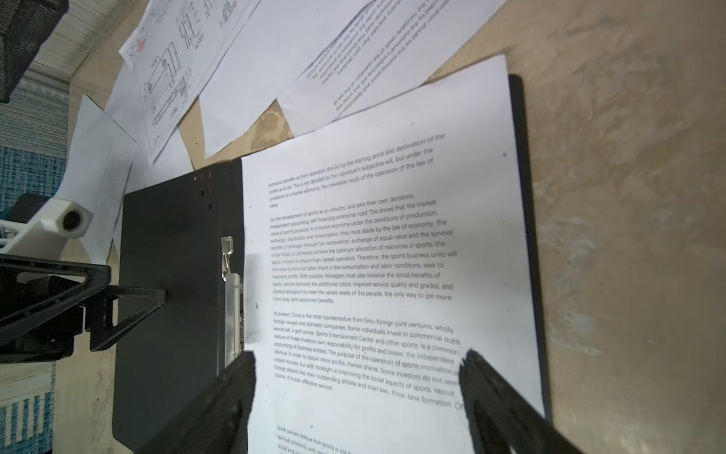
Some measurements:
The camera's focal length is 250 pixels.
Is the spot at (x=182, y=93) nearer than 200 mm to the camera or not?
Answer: nope
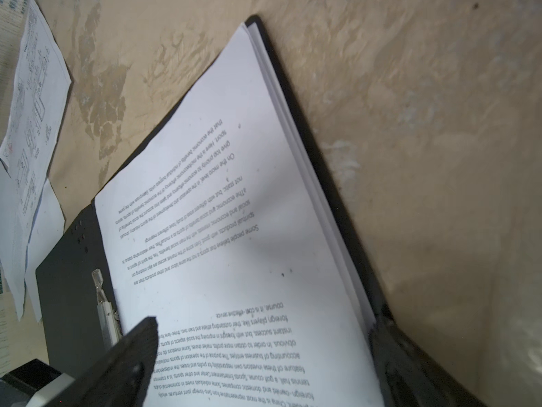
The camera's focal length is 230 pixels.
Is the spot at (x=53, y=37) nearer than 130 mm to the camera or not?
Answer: nope
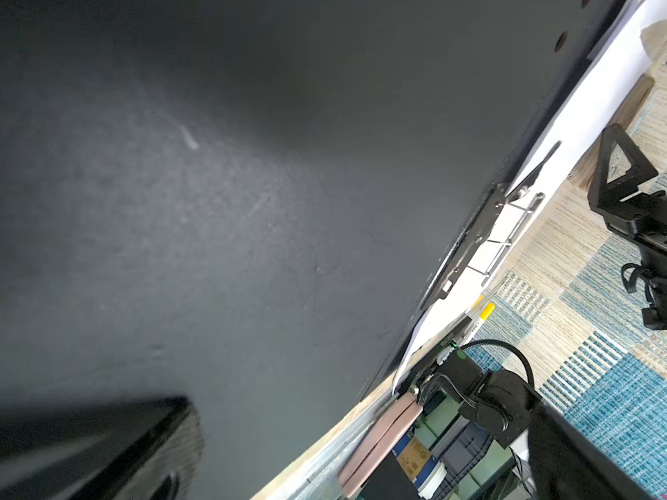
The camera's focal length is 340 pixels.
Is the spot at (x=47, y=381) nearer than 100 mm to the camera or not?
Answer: yep
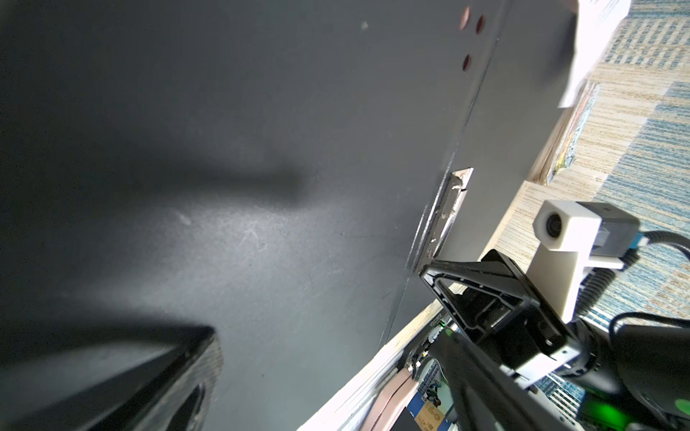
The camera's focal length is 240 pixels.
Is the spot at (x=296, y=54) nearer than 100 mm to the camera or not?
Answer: yep
